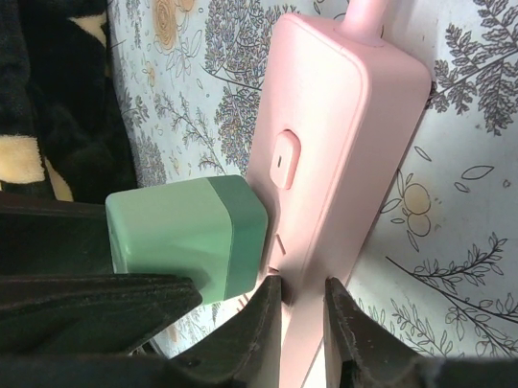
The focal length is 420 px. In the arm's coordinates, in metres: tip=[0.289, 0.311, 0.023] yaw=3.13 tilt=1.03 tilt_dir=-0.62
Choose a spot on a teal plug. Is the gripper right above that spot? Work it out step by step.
Teal plug: pixel (185, 225)
Going straight down, the gripper lands at: (348, 270)
Gap right in the image ~ -0.004 m
Gap up in the image ~ 0.030 m
Image right, in the arm's axes = (cos(yaw), sin(yaw)) = (cos(3.13), sin(3.13)) = (-1.000, 0.012)
Image up, in the arm's axes = (-sin(yaw), cos(yaw)) = (-0.012, -1.000)
Move = gap right * image right + gap up * image up = -0.004 * (-1.000, 0.012) + 0.030 * (-0.012, -1.000) = (0.004, -0.030) m
New position = tip + move = (0.289, 0.311) + (0.004, -0.030) = (0.293, 0.281) m
Length of the move = sqrt(0.004**2 + (-0.030)**2) = 0.030 m
Lined up (within 0.02 m)? 0.030 >= 0.02, so no
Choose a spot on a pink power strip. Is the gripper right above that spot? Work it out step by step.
Pink power strip: pixel (346, 86)
Going straight down, the gripper lands at: (348, 270)
Gap right in the image ~ 0.029 m
Gap up in the image ~ 0.067 m
Image right, in the arm's axes = (cos(yaw), sin(yaw)) = (cos(3.13), sin(3.13)) = (-1.000, 0.012)
Image up, in the arm's axes = (-sin(yaw), cos(yaw)) = (-0.012, -1.000)
Move = gap right * image right + gap up * image up = 0.029 * (-1.000, 0.012) + 0.067 * (-0.012, -1.000) = (-0.030, -0.067) m
New position = tip + move = (0.289, 0.311) + (-0.030, -0.067) = (0.259, 0.244) m
Length of the move = sqrt((-0.030)**2 + (-0.067)**2) = 0.073 m
Lined up (within 0.02 m)? 0.073 >= 0.02, so no
